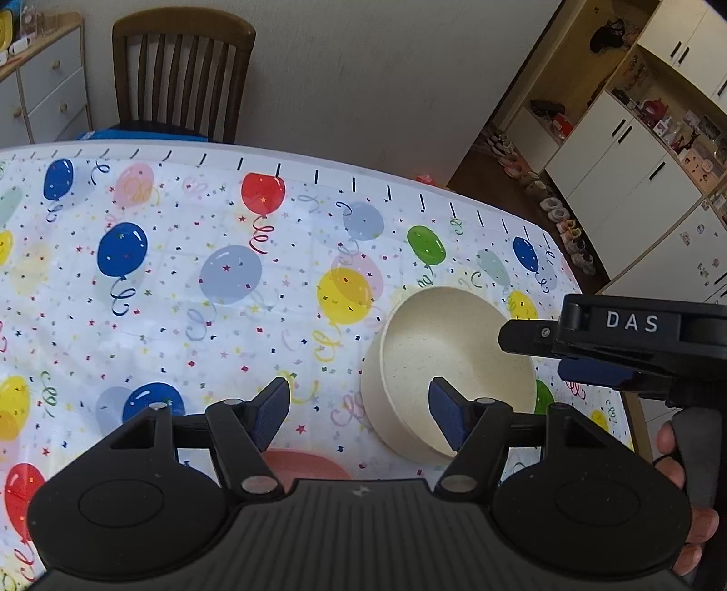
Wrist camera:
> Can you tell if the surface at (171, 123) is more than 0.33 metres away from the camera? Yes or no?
Yes
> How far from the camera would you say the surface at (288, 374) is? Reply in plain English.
Relative to the camera, the surface at (288, 374) sits at a depth of 0.206 metres.
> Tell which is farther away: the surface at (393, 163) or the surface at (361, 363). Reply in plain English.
Looking at the surface at (393, 163) and the surface at (361, 363), the one further back is the surface at (393, 163).
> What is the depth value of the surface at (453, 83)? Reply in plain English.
The surface at (453, 83) appears at a camera distance of 0.815 metres.
